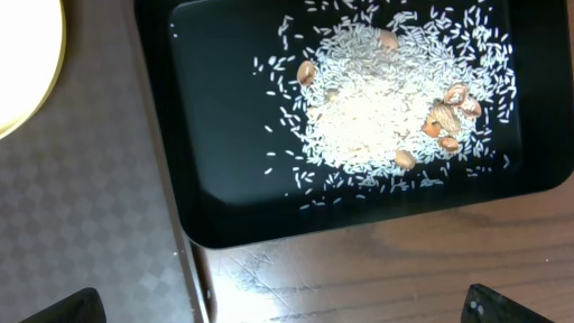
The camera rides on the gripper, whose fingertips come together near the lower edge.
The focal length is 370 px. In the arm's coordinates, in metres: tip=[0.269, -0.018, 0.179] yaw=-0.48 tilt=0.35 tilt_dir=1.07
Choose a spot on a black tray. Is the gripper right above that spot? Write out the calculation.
Black tray: at (215, 109)
Going straight down, the gripper lands at: (275, 211)
Gap right in the picture ≈ -0.046 m
Gap up in the picture ≈ 0.078 m
Picture right, in the arm's axes = (cos(yaw), sin(yaw)) = (cos(-0.48), sin(-0.48)) = (0.887, -0.462)
Picture up, in the arm's axes = (-sin(yaw), cos(yaw)) = (0.462, 0.887)
Move = gap right · picture right + gap up · picture up = -0.046 · (0.887, -0.462) + 0.078 · (0.462, 0.887) = (-0.005, 0.090) m
Target = tip + move = (0.269, -0.018) + (-0.005, 0.090) = (0.264, 0.072) m
Distance to move = √((-0.005)² + 0.090²) = 0.090 m
Lined up (within 0.02 m)? 0.090 ≥ 0.02, so no
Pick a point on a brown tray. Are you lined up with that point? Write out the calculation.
Brown tray: at (48, 211)
Going straight down, the gripper lands at: (275, 211)
Gap right in the picture ≈ -0.179 m
Gap up in the picture ≈ -0.002 m
Picture right, in the arm's axes = (cos(yaw), sin(yaw)) = (cos(-0.48), sin(-0.48)) = (0.887, -0.462)
Picture up, in the arm's axes = (-sin(yaw), cos(yaw)) = (0.462, 0.887)
Move = gap right · picture right + gap up · picture up = -0.179 · (0.887, -0.462) + (-0.002) · (0.462, 0.887) = (-0.160, 0.081) m
Target = tip + move = (0.269, -0.018) + (-0.160, 0.081) = (0.109, 0.063) m
Distance to move = √((-0.160)² + 0.081²) = 0.179 m
Lined up (within 0.02 m)? 0.179 ≥ 0.02, so no
